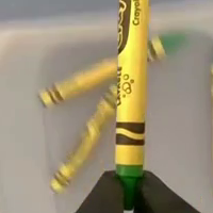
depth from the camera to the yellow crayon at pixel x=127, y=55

Approx. 9.6 cm.

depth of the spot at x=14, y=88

Approx. 22.1 cm.

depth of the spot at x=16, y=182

Approx. 23.5 cm.

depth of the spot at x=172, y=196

Approx. 8.1 cm.

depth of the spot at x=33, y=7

Approx. 20.7 cm.

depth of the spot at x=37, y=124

Approx. 22.2 cm.

